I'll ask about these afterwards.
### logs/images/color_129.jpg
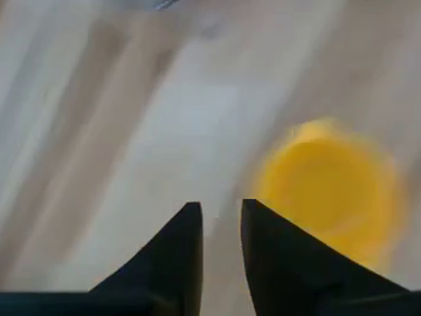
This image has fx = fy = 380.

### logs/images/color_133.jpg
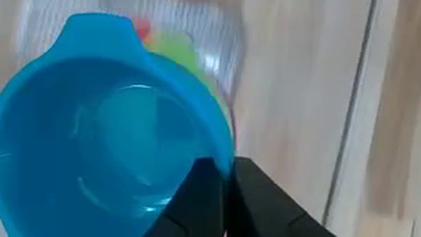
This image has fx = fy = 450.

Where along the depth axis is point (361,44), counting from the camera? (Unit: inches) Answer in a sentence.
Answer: Point (361,44) has a depth from the camera of 10.9 in.
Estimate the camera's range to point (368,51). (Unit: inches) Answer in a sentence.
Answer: The distance from the camera to point (368,51) comes out to 10.9 in.
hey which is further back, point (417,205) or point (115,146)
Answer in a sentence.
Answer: Comparing point (417,205) with point (115,146), the object at greater depth is point (417,205).
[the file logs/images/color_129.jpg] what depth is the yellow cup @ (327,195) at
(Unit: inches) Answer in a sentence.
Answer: Relative to the camera, the yellow cup @ (327,195) sits at a depth of 9.8 in.
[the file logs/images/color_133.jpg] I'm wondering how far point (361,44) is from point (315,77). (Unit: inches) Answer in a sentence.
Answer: The vector from point (315,77) to point (361,44) has a length of 1.4 in.
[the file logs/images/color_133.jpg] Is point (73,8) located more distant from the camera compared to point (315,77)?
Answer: no
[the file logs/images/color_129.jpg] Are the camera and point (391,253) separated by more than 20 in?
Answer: no
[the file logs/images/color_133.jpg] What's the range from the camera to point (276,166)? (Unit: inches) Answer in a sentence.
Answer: The image puts point (276,166) at a depth of 10.4 in.
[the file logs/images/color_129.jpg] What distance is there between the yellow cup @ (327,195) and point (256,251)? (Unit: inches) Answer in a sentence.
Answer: As the crow flies, the yellow cup @ (327,195) to point (256,251) is 6.9 in.
